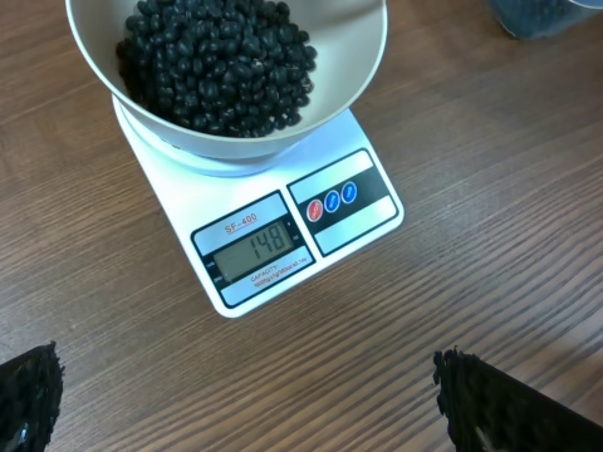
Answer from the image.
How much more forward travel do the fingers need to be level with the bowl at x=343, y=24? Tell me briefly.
The axial distance from the jaws to the bowl at x=343, y=24 is 0.217 m.

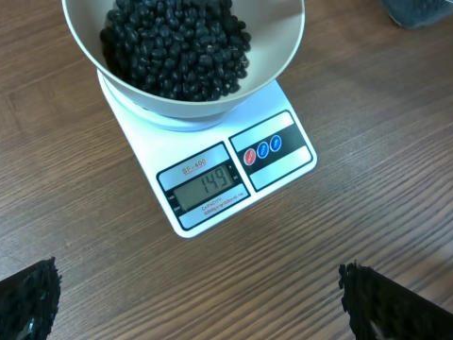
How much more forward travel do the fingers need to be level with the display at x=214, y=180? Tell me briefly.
The axial distance from the jaws to the display at x=214, y=180 is 0.169 m.

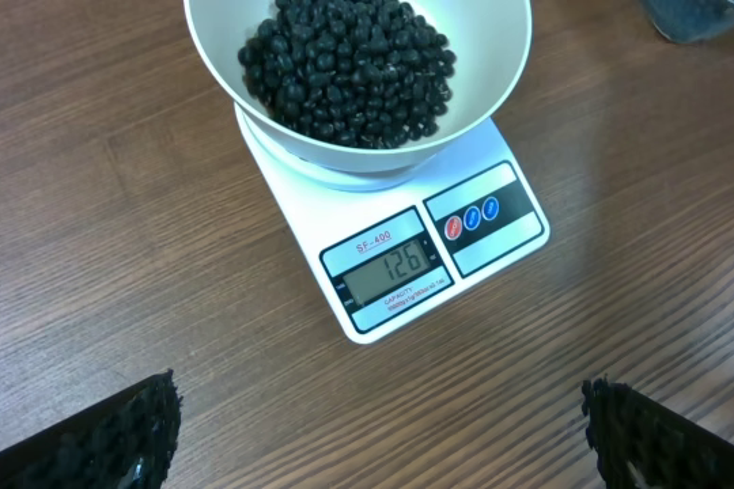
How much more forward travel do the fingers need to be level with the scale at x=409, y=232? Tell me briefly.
The axial distance from the jaws to the scale at x=409, y=232 is 0.180 m.

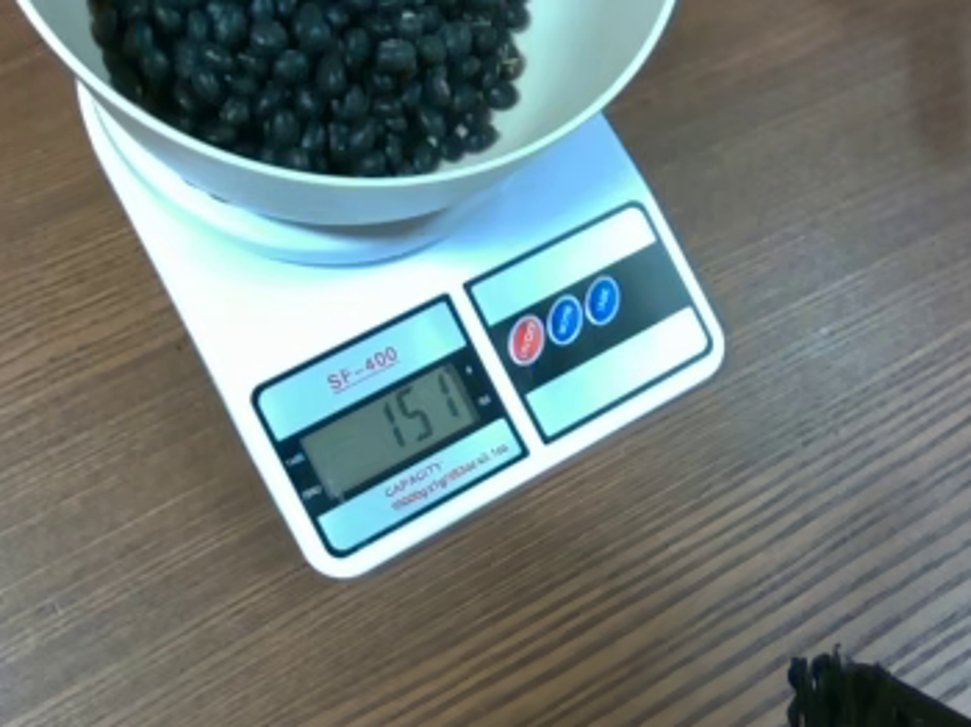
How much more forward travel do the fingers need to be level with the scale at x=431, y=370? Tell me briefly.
The axial distance from the jaws to the scale at x=431, y=370 is 0.175 m.

